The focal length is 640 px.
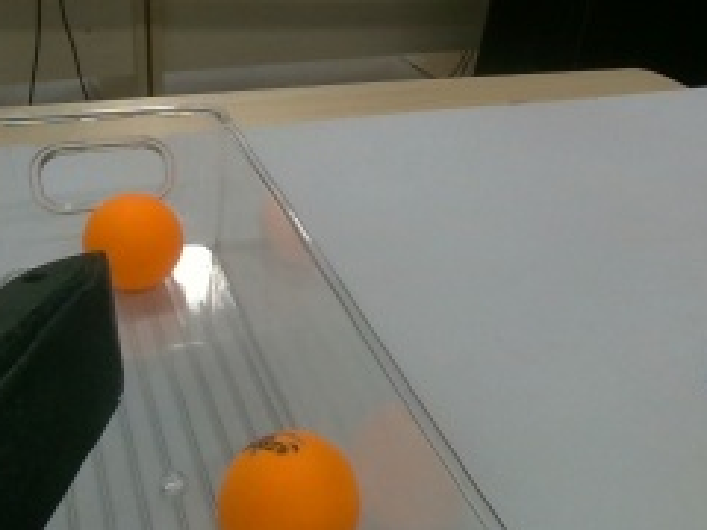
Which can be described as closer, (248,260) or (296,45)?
(248,260)

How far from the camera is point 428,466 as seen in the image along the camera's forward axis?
6.10 inches

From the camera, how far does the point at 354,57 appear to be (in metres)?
1.702

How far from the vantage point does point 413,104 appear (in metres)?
0.537

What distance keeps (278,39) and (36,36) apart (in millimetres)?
553

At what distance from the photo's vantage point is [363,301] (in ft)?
0.961

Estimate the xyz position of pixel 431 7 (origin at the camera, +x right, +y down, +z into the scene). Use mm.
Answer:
(214, -709, 1719)

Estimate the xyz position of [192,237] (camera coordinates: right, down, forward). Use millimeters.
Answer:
(-76, -13, 302)

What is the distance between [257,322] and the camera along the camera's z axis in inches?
10.71

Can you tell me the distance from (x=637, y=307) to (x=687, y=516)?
11.8 centimetres

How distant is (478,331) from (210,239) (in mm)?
131

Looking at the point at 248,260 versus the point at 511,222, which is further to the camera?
the point at 511,222

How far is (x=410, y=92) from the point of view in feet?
1.813

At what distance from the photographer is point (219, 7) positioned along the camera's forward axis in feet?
4.777

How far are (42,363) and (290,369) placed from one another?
0.616 feet

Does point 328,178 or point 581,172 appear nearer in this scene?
point 328,178

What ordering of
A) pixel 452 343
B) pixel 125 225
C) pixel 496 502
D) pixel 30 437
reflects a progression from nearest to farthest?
pixel 30 437, pixel 496 502, pixel 125 225, pixel 452 343

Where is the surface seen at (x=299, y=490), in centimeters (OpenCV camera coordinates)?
(-1.4, 5.8, 16.8)

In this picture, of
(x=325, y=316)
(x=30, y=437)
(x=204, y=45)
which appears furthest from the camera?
(x=204, y=45)

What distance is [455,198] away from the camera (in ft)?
1.238

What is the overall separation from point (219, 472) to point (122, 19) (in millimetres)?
1387

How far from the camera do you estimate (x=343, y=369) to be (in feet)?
0.673

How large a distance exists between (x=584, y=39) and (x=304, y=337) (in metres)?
1.379
